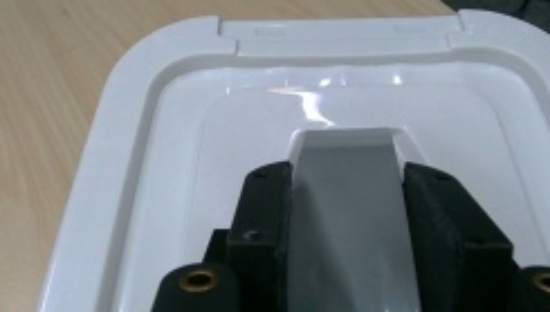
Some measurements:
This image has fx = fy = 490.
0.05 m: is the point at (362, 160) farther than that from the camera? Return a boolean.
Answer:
True
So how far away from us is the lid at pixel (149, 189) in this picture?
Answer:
Depth: 0.163 m.
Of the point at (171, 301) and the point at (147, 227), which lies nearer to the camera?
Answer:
The point at (171, 301) is in front.
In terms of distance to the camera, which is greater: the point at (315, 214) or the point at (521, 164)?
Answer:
the point at (521, 164)
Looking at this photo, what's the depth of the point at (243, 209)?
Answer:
It's roughly 0.084 m from the lens.
